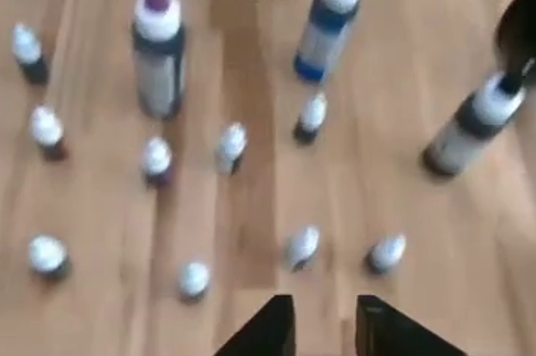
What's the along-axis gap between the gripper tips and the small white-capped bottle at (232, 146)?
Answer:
~9.8 inches
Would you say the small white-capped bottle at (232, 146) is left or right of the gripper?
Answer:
left
